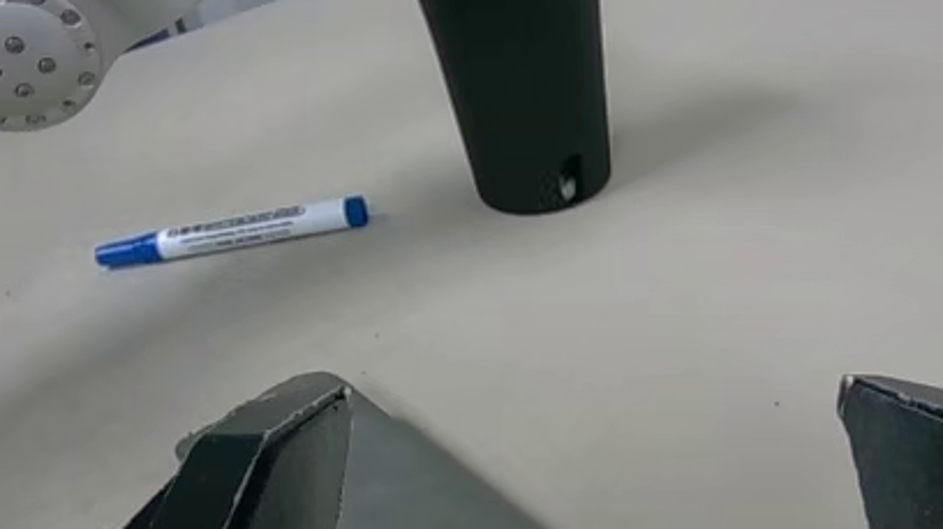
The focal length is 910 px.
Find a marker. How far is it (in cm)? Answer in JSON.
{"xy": [329, 215], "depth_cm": 36.5}
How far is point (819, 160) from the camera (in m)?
0.345
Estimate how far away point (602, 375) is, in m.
0.267
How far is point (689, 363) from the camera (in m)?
0.262
